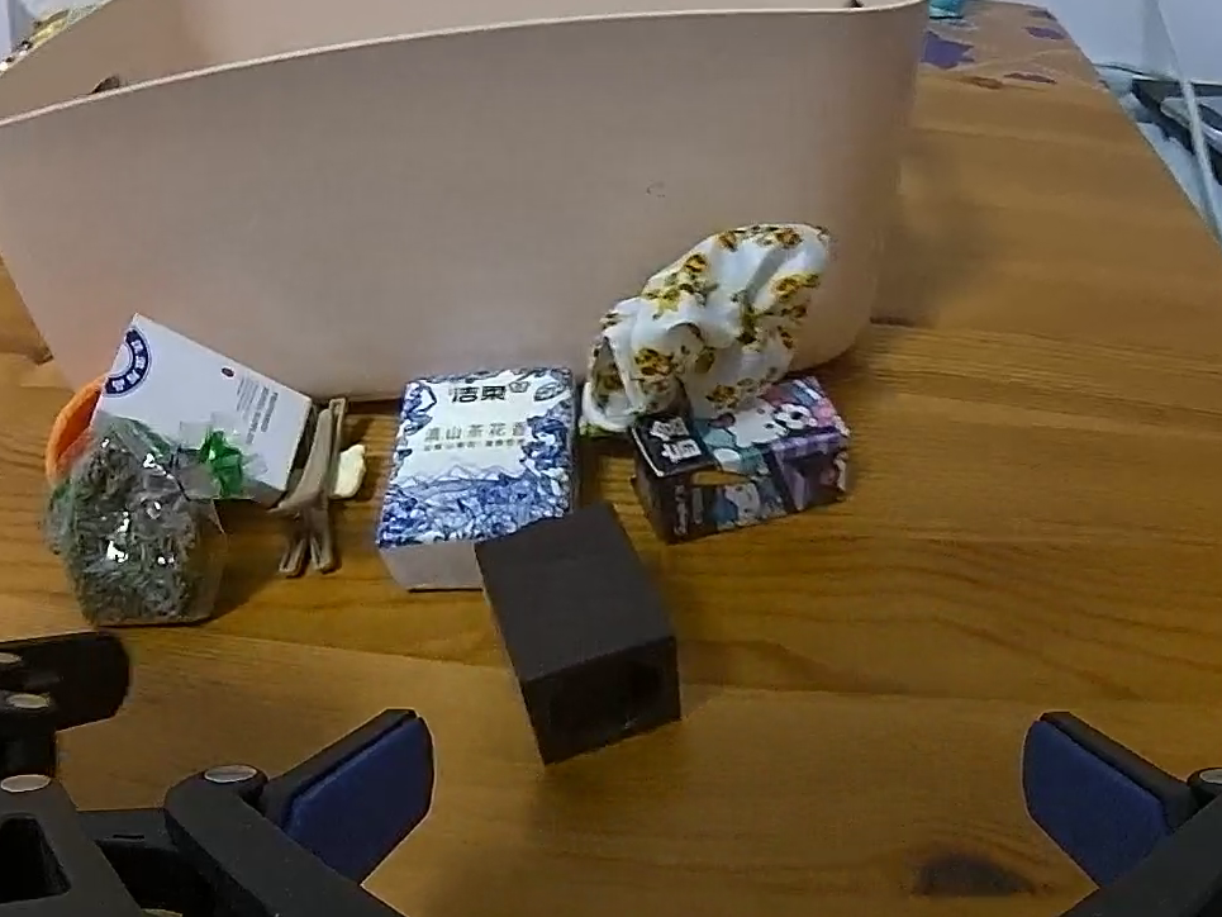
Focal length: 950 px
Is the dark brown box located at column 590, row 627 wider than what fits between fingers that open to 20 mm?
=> yes
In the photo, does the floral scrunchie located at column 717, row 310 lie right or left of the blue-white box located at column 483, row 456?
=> right
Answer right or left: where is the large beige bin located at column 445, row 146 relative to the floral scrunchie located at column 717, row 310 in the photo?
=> left
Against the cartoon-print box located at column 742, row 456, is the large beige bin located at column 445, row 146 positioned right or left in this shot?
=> left
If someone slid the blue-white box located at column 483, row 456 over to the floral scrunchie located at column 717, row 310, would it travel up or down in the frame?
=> up
